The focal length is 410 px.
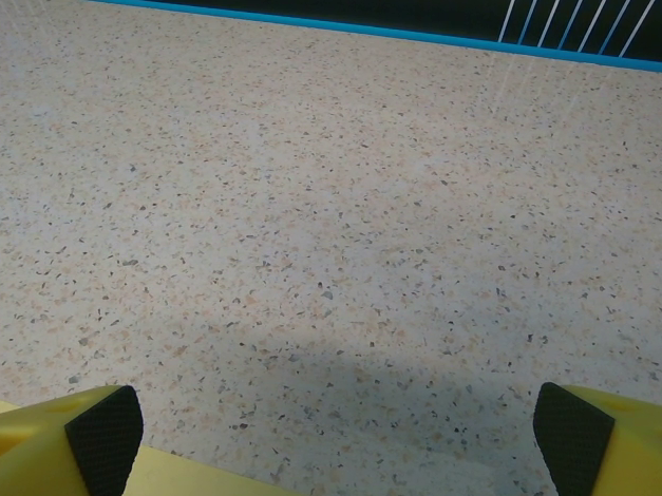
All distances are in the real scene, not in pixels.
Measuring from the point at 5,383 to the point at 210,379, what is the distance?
84mm

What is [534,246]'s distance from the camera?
0.22 meters

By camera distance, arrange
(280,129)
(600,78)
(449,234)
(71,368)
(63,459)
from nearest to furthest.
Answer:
(63,459) → (71,368) → (449,234) → (280,129) → (600,78)

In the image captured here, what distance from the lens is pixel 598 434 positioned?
0.07 meters

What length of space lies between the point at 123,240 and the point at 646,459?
22.4 cm

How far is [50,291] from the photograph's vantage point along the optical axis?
0.20 meters

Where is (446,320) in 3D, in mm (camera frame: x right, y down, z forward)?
(54, 34, 192)

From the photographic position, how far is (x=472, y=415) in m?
0.16

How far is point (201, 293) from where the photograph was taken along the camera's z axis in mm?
197

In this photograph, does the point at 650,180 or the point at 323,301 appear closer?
the point at 323,301

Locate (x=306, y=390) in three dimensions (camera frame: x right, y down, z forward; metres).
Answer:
(-0.010, 0.059, 0.169)

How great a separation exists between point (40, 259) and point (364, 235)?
167 mm

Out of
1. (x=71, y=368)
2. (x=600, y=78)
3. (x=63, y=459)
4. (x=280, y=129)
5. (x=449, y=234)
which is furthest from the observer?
(x=600, y=78)

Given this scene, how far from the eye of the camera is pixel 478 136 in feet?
0.93

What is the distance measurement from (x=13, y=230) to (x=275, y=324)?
0.15 metres

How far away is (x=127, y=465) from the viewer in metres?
0.09

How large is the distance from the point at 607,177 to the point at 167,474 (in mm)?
290

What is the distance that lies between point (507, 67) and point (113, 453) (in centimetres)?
38.0

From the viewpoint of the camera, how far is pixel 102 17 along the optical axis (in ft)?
1.27

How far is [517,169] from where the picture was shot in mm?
263

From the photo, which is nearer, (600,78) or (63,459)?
(63,459)

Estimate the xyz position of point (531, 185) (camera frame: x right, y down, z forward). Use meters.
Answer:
(0.124, -0.039, 0.254)

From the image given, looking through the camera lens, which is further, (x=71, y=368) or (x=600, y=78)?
(x=600, y=78)
